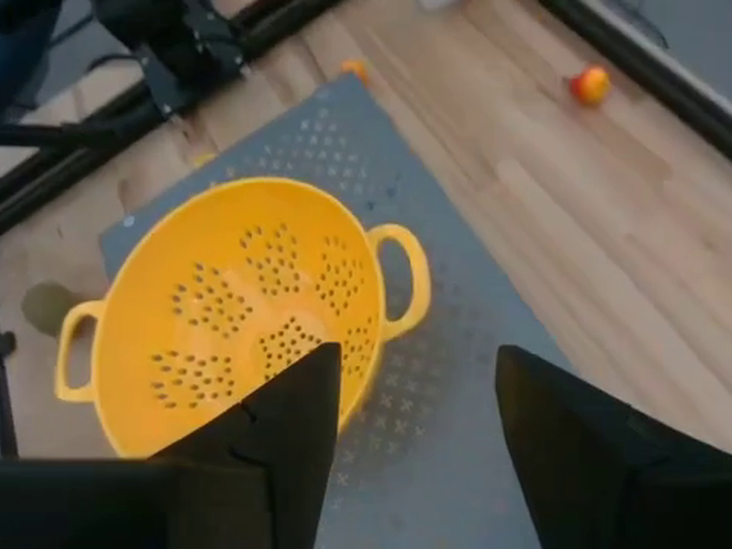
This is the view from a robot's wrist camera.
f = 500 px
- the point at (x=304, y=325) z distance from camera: 0.289 meters
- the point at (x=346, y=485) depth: 0.259 meters
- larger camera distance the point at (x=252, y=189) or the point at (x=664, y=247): the point at (x=664, y=247)
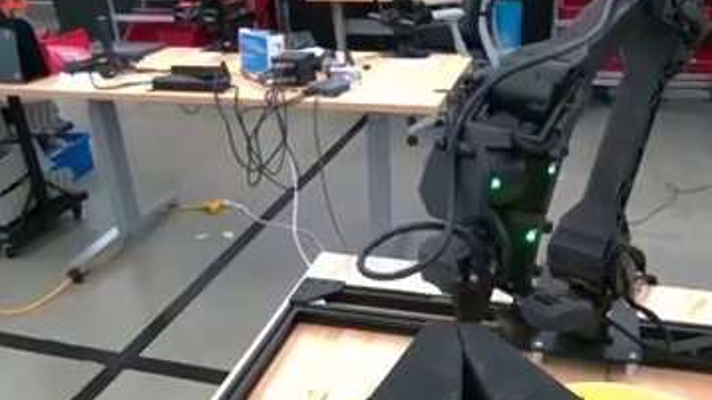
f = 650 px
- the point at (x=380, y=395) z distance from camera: 0.077 meters
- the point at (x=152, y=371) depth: 2.103 meters
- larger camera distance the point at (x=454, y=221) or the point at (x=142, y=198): the point at (x=142, y=198)
